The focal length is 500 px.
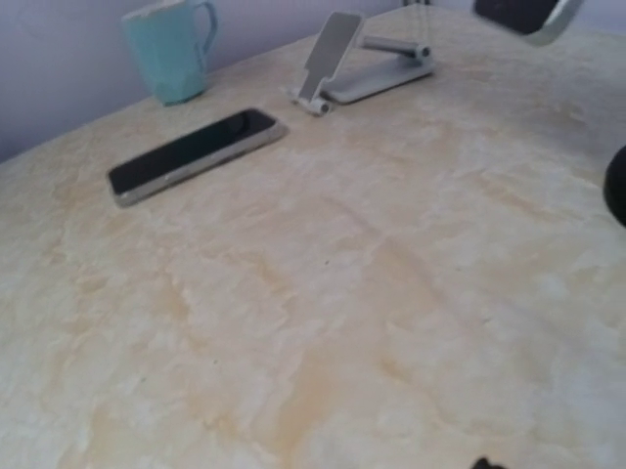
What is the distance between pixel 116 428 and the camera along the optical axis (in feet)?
0.668

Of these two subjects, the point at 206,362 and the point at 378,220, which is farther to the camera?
the point at 378,220

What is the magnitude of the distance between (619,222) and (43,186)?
488 millimetres

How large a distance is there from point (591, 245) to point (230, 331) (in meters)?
0.185

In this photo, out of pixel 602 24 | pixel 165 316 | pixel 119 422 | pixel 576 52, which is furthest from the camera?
pixel 602 24

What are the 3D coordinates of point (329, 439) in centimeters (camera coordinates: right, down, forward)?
(0.8, 7.7, 18.0)

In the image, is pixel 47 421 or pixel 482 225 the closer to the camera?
pixel 47 421

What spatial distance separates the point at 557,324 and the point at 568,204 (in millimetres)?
93

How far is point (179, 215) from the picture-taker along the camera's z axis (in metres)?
0.347

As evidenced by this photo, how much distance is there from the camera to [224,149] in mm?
395

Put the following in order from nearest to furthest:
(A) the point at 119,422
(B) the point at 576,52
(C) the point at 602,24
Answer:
(A) the point at 119,422 < (B) the point at 576,52 < (C) the point at 602,24

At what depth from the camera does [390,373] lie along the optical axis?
0.651 feet

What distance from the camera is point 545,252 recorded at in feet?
0.766

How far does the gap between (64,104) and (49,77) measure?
40 millimetres

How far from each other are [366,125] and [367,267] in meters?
0.178

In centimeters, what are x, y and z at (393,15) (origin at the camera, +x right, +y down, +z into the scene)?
(13.0, -33.3, 71.5)

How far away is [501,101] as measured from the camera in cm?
38.5

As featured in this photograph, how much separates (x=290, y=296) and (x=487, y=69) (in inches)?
12.84

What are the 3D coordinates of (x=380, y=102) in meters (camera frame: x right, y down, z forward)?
(0.065, -0.118, 0.435)

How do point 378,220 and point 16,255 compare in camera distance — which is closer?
point 378,220

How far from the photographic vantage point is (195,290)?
0.894 feet

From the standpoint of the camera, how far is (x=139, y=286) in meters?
0.287

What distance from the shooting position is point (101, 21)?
1.967 ft
